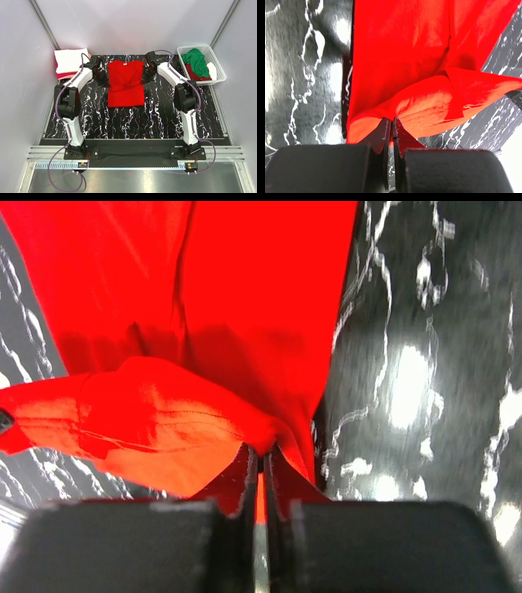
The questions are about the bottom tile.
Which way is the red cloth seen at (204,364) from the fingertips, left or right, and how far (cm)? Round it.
left: 4cm

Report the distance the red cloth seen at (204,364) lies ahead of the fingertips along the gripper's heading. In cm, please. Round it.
8cm

